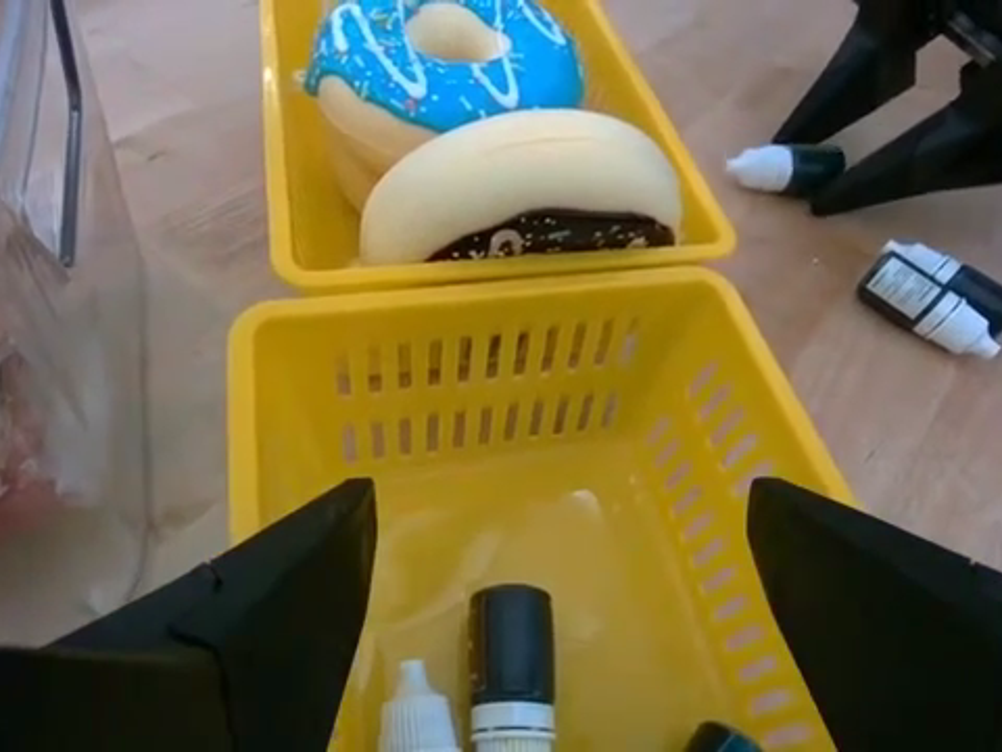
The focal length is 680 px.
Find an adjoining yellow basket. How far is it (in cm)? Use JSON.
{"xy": [564, 410], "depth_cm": 18.3}
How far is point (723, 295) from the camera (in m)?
0.157
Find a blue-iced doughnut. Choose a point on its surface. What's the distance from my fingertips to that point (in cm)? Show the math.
Where the fingertips would meet: pixel (560, 502), depth ~ 11.0 cm
Blue-iced doughnut: pixel (439, 92), depth ~ 18.0 cm
Forward = object depth - fingertip depth = 18.0 - 11.0 = 7.0 cm
Right of the fingertips ~ -2.6 cm
Down from the fingertips ~ -9.7 cm
Straight-line distance = sqrt(forward**2 + right**2 + down**2) = sqrt(7.0**2 + (-2.6)**2 + (-9.7)**2) = 12.2 cm
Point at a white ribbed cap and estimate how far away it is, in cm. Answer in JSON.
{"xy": [416, 713], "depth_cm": 13.3}
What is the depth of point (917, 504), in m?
0.199
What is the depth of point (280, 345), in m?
0.139
